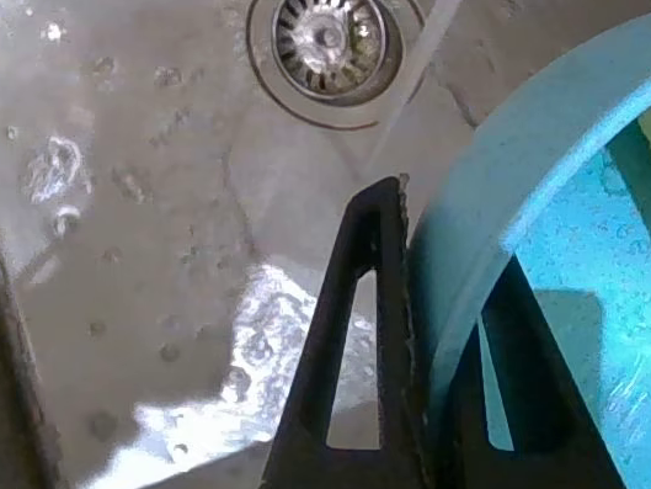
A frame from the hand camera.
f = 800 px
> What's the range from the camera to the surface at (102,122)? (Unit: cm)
About 46.1 centimetres from the camera.
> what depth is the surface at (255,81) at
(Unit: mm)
The camera is 485 millimetres from the surface at (255,81).
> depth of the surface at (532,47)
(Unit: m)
Maybe 0.523 metres.
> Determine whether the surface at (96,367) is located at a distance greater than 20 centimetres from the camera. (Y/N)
Y
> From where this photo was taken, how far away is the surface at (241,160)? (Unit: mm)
Roughly 473 millimetres from the viewpoint.
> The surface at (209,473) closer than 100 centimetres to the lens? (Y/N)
Y
